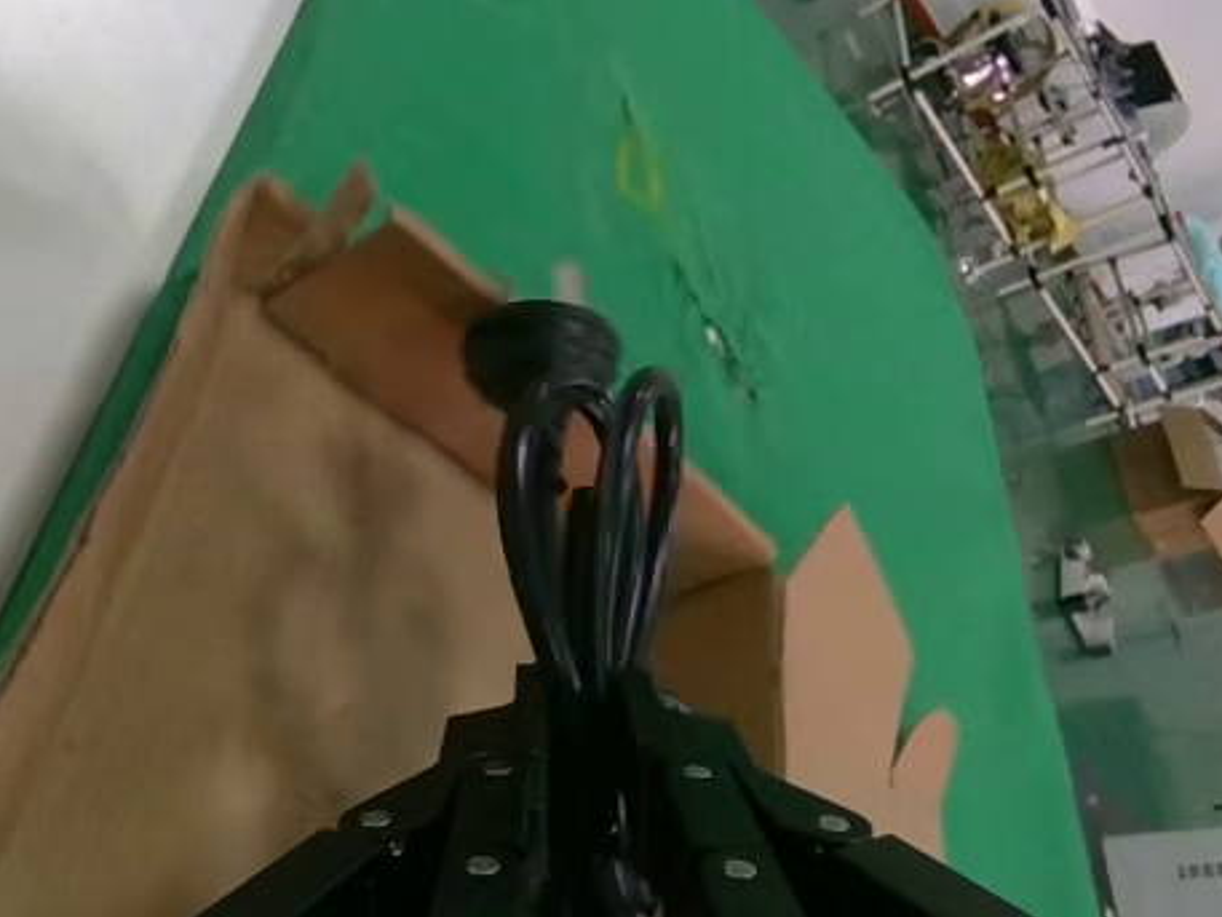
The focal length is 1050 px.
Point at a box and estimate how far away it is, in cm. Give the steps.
Pixel: (1169, 466)
Edges: (1159, 422), (1201, 551)
Apparent size = sqrt((1201 - 1159)^2 + (551 - 422)^2) = 136 px
Actual size ≈ 60.3 cm
Distance from the camera = focal length * actual size / apparent size = 1050 * 60.3 / 136 = 465.6 cm
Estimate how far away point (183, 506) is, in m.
0.237
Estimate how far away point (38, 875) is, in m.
0.187
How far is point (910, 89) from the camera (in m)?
4.369
